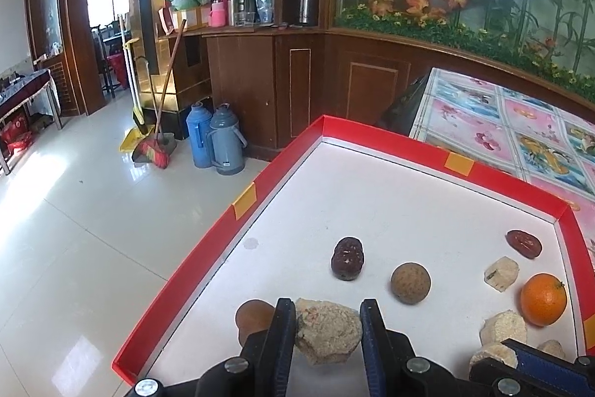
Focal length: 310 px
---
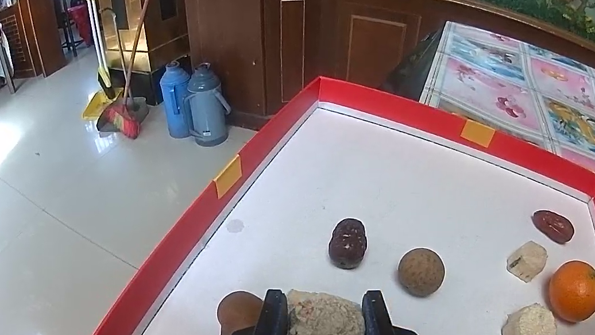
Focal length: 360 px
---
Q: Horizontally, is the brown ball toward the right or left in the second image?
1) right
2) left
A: 1)
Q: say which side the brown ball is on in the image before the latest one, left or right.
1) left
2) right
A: 2)
